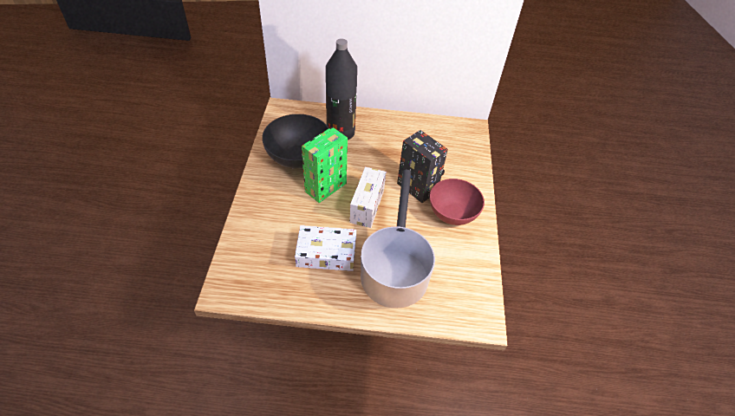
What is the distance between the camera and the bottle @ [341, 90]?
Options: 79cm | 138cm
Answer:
138cm
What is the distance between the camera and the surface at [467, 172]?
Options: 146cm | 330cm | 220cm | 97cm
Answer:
146cm
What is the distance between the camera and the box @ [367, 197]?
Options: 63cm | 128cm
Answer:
128cm
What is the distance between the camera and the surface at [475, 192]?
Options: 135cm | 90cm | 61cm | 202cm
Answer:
135cm
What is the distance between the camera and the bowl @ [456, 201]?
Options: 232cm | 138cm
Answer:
138cm
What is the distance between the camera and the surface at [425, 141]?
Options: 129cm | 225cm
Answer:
129cm
